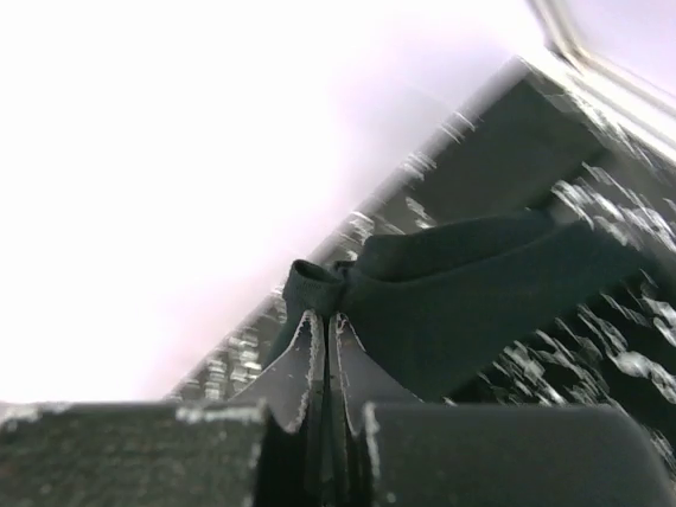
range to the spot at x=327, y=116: 715 mm
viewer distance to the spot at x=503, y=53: 731 mm
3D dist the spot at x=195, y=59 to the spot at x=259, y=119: 121 mm
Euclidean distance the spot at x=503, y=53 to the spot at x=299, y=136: 346 mm
